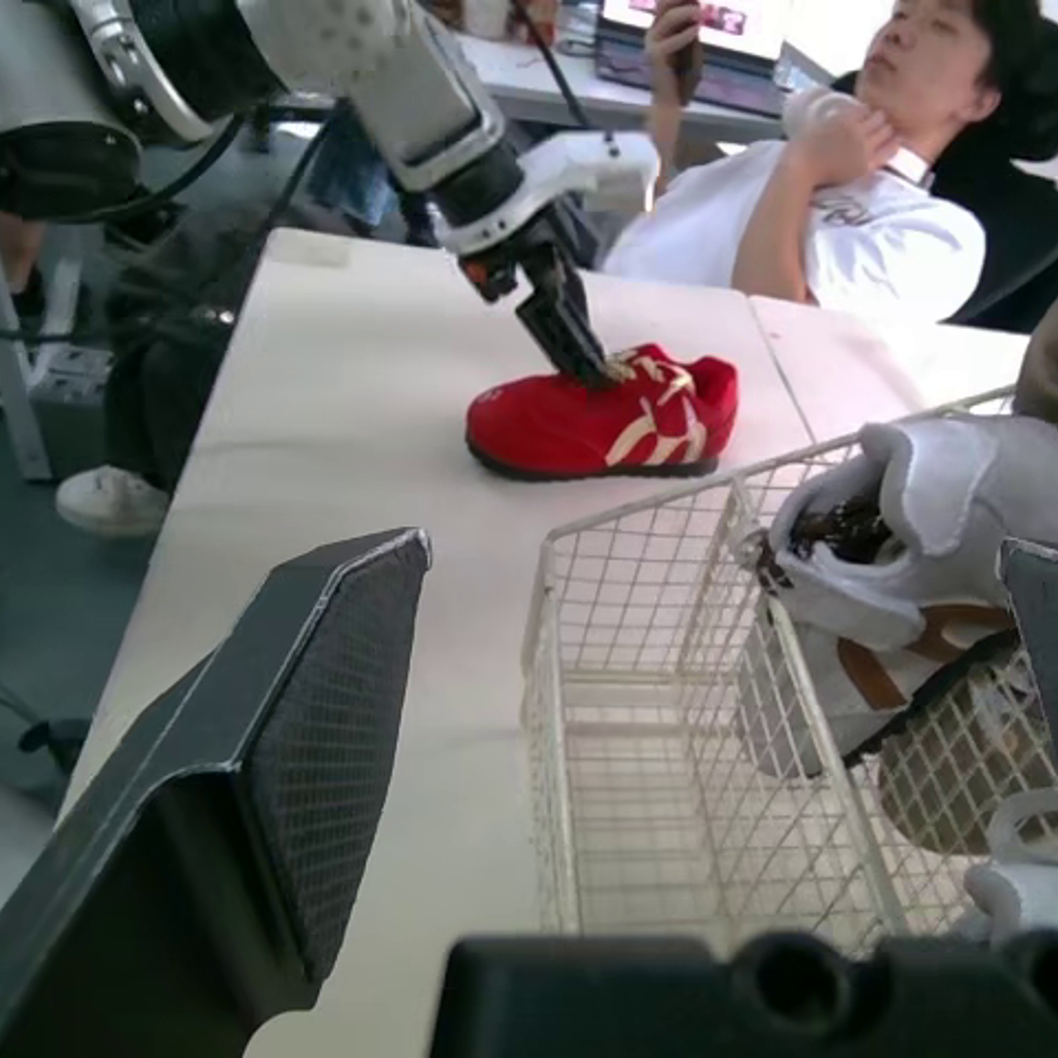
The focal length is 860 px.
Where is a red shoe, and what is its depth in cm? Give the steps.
Location: (660, 424)
Edges: (467, 416), (734, 410)
Apparent span = √((734 − 467)² + (416 − 410)²) = 267 px
Actual span ≈ 15.7 cm
Depth = focal length × actual span ÷ apparent span = 860 × 15.7 ÷ 267 = 50.6 cm
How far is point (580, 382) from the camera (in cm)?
48.0
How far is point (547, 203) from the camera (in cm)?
41.8
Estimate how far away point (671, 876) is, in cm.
34.3
